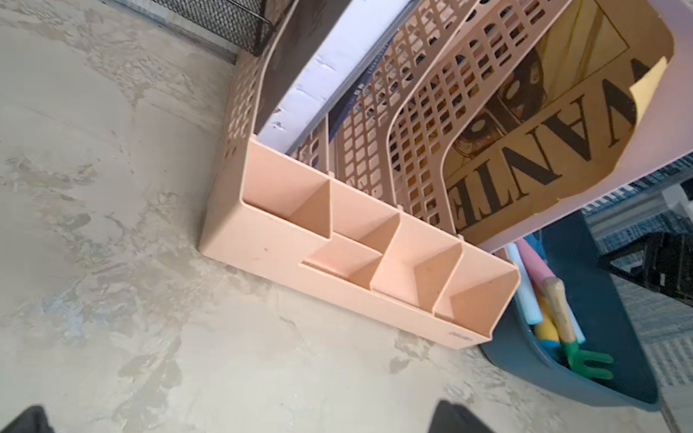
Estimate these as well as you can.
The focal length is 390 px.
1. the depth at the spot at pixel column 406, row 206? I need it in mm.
516 millimetres
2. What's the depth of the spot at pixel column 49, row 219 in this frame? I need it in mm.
265 millimetres
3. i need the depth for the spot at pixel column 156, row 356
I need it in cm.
27.5 centimetres
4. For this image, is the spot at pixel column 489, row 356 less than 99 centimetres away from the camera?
Yes
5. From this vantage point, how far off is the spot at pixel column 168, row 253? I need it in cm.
31.8 centimetres
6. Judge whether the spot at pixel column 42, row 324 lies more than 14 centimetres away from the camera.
Yes
